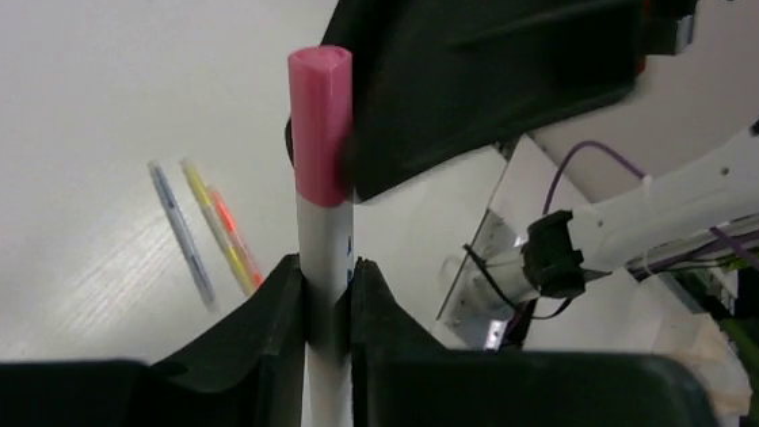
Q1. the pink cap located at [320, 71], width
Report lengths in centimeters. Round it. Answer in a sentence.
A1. Side to side, the width of the pink cap located at [320, 71] is about 1 centimetre.

